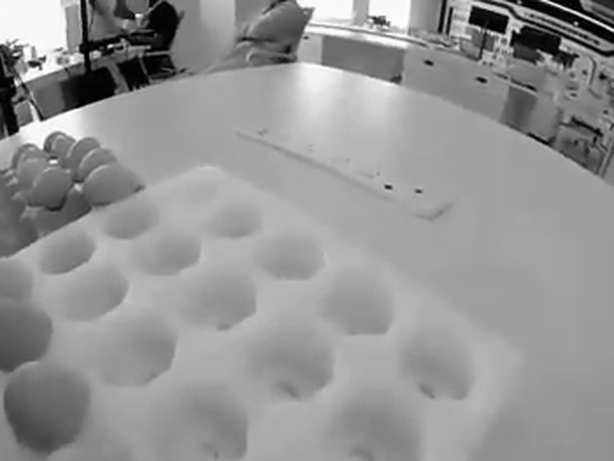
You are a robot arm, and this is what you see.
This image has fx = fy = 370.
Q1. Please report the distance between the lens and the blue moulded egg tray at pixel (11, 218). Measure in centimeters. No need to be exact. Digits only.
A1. 26

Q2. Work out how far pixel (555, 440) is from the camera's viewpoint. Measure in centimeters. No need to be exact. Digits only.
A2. 16

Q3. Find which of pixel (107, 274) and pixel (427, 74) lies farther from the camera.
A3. pixel (427, 74)

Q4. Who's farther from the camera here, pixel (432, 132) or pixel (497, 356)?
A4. pixel (432, 132)

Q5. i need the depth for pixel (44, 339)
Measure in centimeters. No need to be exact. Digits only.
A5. 15

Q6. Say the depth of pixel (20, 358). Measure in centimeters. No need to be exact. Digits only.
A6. 14

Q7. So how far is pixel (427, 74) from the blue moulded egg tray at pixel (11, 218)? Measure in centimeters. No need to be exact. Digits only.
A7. 271

